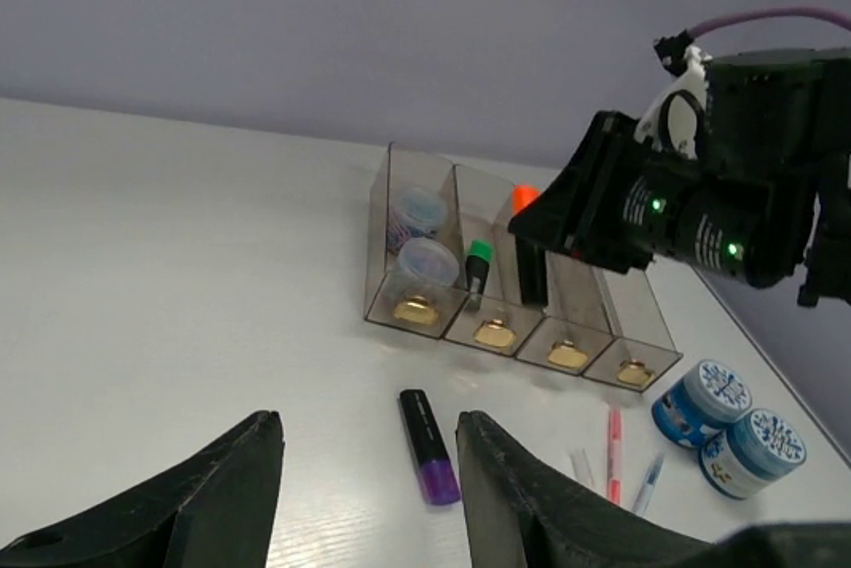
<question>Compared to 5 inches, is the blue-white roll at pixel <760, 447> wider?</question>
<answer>No</answer>
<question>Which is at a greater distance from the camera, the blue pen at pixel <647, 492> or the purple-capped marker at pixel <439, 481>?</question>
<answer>The blue pen</answer>
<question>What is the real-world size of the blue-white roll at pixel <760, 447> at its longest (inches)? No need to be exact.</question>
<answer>4 inches</answer>
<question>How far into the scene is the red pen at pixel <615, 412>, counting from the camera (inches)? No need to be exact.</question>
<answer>24 inches</answer>
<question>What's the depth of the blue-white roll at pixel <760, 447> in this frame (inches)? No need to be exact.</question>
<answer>22 inches</answer>
